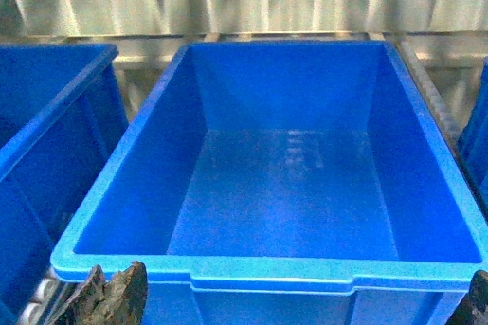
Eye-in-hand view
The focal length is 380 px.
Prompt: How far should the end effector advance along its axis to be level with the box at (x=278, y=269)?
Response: About 13.8 cm.

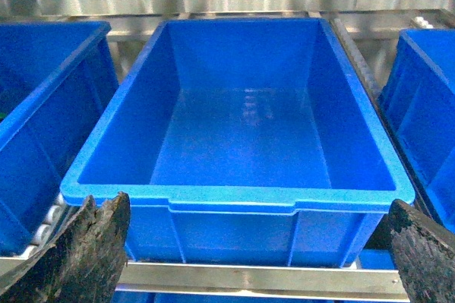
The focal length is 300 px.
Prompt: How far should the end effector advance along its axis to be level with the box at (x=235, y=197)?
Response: About 14.5 cm.

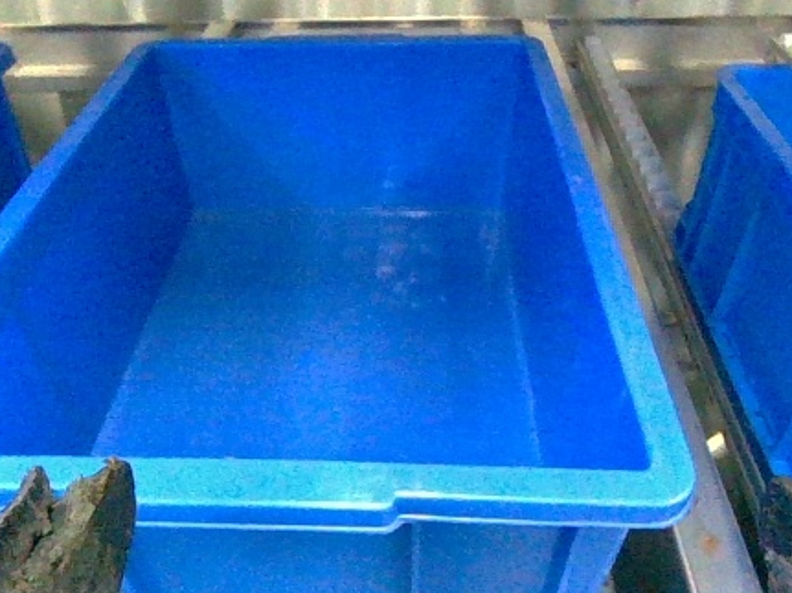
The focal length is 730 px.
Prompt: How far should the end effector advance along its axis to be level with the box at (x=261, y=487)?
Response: About 13.2 cm.

